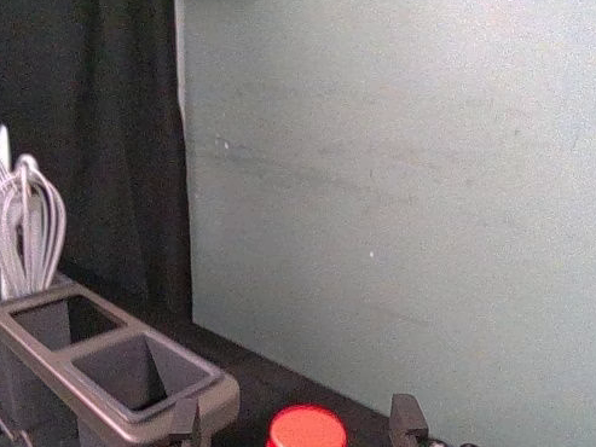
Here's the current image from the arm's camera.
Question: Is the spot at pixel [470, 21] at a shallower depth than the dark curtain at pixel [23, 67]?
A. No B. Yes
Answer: B

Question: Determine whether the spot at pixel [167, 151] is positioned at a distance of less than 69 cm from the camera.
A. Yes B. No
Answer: B

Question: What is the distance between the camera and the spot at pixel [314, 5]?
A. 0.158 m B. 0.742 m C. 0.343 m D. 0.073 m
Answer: B

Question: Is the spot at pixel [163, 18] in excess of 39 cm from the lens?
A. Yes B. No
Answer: A

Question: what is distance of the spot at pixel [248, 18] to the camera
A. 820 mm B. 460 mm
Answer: A

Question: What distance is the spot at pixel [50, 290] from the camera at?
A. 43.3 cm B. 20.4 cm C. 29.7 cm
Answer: C

